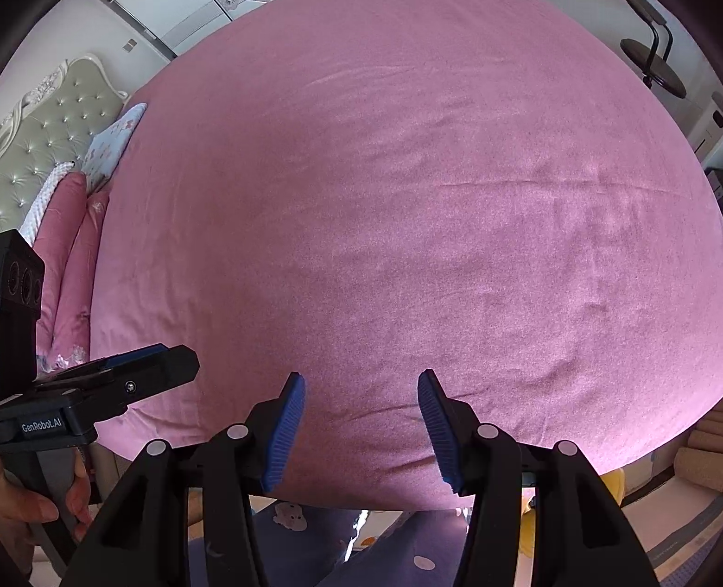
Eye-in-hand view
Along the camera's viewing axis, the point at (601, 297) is 9 inches out.
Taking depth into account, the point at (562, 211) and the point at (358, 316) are 11 inches apart.
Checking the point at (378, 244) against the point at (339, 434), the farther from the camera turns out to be the point at (378, 244).
